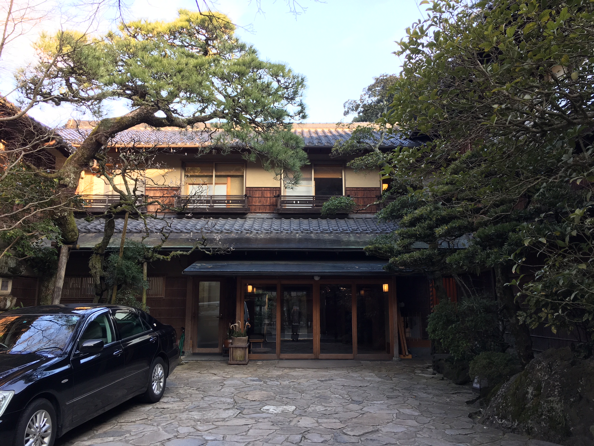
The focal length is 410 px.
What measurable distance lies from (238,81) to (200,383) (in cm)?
588

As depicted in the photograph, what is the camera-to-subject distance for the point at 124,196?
27.0 ft

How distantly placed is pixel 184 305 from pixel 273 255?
3.00m

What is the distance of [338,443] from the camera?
186 inches

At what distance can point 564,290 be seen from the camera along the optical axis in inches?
161

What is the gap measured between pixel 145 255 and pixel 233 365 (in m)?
3.43

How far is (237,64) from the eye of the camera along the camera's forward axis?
7.78m

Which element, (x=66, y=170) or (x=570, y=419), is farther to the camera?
(x=66, y=170)

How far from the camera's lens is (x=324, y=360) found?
416 inches

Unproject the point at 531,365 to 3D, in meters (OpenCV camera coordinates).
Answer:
(3.07, 1.87, 5.36)

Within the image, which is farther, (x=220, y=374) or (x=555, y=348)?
(x=220, y=374)

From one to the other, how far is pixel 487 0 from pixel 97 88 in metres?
6.69

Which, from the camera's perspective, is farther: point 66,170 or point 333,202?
point 333,202

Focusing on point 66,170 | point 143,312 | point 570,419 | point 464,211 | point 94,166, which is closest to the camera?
point 570,419

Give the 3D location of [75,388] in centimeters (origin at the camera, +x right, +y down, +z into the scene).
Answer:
(-240, 179, 445)

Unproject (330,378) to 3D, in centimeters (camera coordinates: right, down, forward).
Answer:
(70, 324, 855)

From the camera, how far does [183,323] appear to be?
11727mm

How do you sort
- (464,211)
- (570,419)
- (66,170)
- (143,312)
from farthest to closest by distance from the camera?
(66,170), (143,312), (464,211), (570,419)

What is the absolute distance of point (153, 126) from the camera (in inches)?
354

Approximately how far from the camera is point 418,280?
1205 centimetres

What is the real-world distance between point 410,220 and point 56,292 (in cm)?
683

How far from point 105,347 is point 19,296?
7.11 meters

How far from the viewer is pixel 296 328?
36.1 feet
